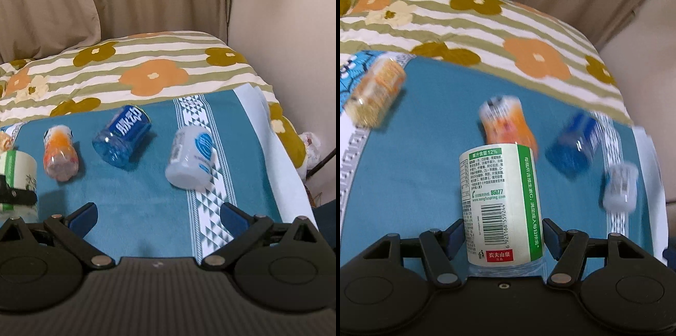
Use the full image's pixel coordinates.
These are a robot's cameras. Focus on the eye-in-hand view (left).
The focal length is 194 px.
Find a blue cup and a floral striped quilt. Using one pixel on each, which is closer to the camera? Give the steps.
Blue cup: at (122, 138), depth ~ 27.2 cm
Floral striped quilt: at (129, 64), depth ~ 83.8 cm
Compare the depths: 27.2 < 83.8
Closer to the camera: blue cup
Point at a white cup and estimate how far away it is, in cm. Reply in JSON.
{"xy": [189, 157], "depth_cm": 23.7}
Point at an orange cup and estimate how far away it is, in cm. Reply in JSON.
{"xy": [60, 152], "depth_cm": 26.6}
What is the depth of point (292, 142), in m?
0.446
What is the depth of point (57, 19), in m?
0.925
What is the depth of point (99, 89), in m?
0.752
